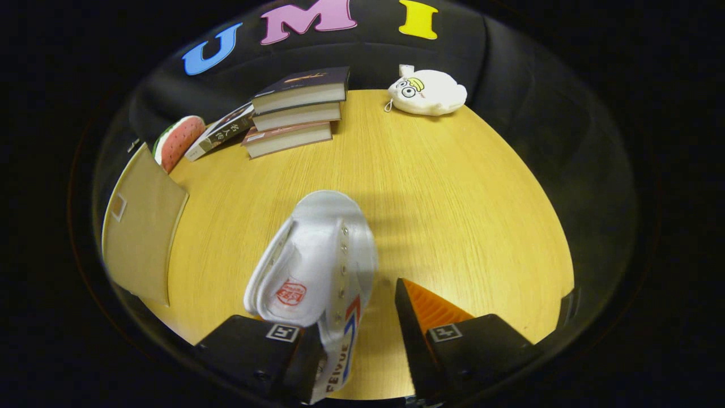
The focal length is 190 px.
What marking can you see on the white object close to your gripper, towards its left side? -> It has a small red stamp-like mark on it.
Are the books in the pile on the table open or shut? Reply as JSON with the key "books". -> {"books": "shut"}
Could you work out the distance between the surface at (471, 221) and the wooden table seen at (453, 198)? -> Estimated: 44 millimetres.
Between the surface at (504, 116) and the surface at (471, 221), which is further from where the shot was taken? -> It's the surface at (504, 116).
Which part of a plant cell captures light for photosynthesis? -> The chloroplast
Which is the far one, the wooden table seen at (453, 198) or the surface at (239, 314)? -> It's the wooden table seen at (453, 198).
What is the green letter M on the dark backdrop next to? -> The M is pink, between the blue U and the yellow I.
